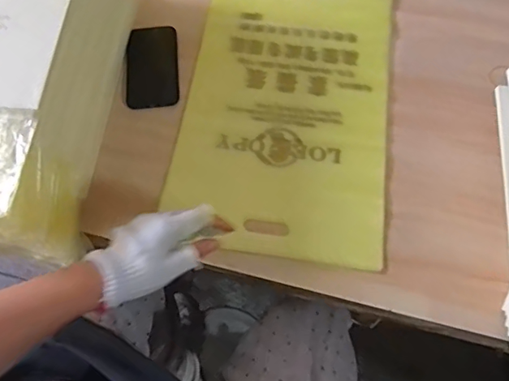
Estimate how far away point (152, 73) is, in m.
0.789
